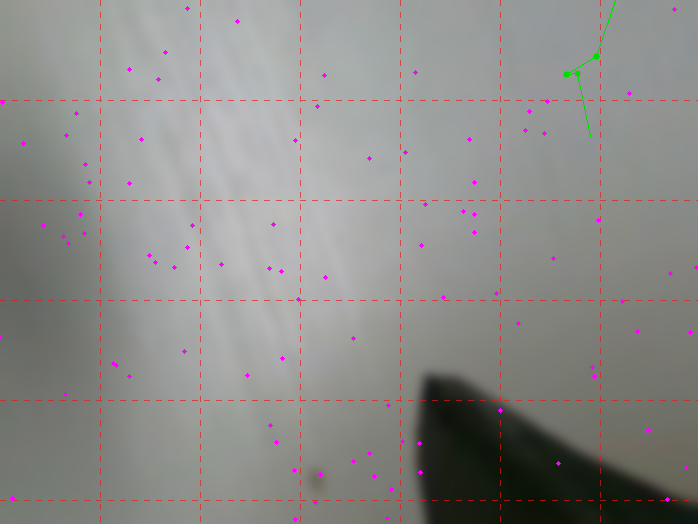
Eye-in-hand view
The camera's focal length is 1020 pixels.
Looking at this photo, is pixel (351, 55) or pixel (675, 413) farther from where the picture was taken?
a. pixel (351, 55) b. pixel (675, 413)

b

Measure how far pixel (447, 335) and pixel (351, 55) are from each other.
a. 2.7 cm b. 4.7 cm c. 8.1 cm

c

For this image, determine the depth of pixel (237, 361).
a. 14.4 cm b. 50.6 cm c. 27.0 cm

c

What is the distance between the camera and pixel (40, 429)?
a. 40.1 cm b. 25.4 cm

b

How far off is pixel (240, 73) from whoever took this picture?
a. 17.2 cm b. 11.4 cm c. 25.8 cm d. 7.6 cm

c

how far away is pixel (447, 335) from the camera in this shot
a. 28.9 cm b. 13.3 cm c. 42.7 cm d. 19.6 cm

a

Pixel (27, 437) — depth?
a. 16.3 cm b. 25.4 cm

b

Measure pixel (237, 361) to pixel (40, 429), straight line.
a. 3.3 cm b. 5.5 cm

b

